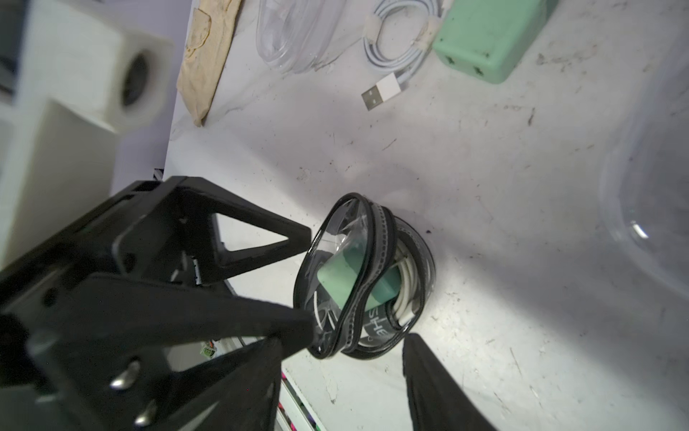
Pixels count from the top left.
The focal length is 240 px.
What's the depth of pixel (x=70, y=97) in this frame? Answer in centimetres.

Approximately 7.1cm

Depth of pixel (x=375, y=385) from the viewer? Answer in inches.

Approximately 7.2in

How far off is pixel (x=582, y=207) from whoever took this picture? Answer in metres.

Approximately 0.115m

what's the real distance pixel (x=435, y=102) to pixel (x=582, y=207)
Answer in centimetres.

Approximately 9.5cm

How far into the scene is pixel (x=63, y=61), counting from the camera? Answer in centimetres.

Approximately 6.7cm

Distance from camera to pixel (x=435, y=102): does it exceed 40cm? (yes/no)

No

